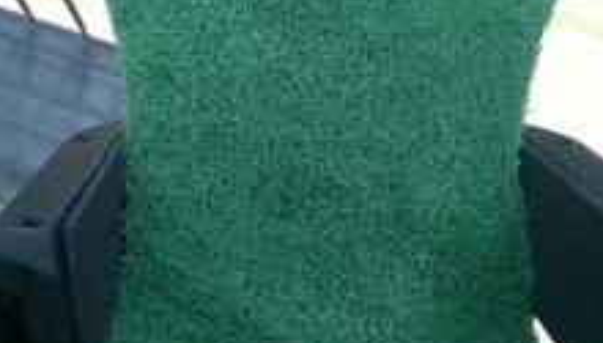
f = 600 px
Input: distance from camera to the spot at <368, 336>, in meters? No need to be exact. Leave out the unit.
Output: 0.08
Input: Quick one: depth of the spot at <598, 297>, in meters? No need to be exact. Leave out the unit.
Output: 0.08
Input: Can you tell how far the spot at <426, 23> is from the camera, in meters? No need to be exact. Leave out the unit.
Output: 0.08
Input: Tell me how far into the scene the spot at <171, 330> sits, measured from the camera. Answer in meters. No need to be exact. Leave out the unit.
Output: 0.08
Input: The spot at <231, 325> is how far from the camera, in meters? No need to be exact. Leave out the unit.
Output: 0.08
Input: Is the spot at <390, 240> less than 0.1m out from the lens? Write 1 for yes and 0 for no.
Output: 1
